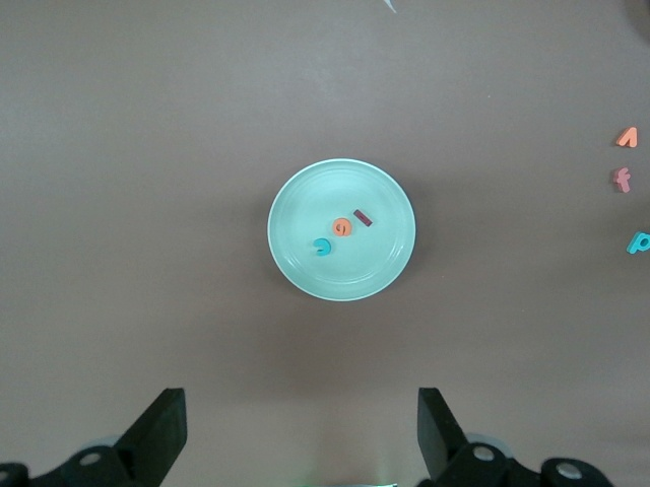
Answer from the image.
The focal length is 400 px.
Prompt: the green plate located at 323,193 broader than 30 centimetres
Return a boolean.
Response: False

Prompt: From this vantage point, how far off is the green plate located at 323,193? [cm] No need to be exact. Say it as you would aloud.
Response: Fifty-three centimetres

